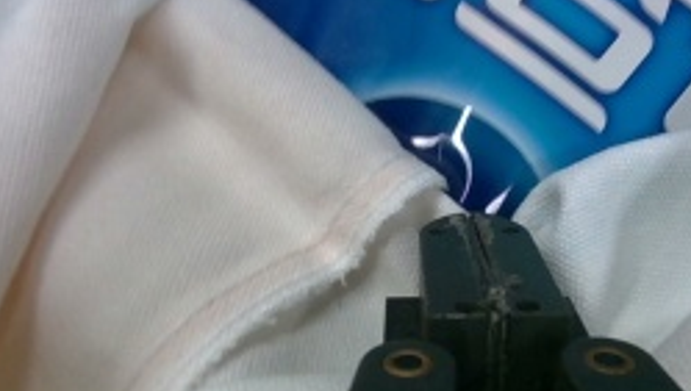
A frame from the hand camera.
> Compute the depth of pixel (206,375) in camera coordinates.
roughly 9.6 centimeters
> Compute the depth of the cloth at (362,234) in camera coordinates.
roughly 9.7 centimeters
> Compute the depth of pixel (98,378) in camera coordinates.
roughly 10.3 centimeters
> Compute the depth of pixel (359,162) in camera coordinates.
roughly 9.9 centimeters
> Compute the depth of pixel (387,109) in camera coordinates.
roughly 12.4 centimeters
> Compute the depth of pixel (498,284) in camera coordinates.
roughly 8.2 centimeters
